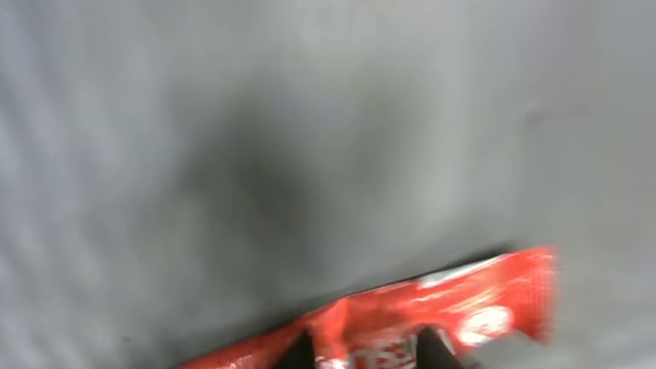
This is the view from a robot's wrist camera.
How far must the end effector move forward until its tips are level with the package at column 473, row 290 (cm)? around 2.4 centimetres
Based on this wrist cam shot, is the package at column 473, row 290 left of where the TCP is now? no
